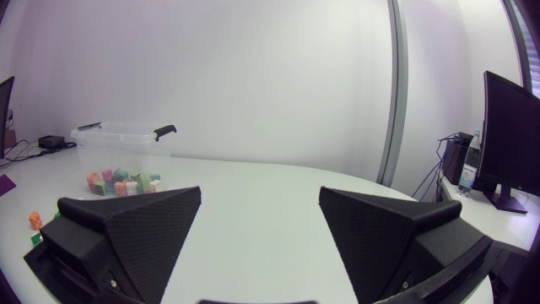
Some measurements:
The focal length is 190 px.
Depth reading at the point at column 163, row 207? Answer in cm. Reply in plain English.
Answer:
Estimated at 6.9 centimetres.
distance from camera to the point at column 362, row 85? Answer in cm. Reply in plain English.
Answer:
That's 78.4 centimetres.
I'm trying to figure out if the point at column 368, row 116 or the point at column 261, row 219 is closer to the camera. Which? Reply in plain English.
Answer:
That would be the point at column 261, row 219.
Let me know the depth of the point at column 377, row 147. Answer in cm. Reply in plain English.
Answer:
Roughly 85.6 centimetres from the viewpoint.
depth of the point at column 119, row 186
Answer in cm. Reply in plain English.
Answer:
Depth: 36.5 centimetres.
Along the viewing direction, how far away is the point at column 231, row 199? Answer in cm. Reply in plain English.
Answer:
48.5 centimetres or so.
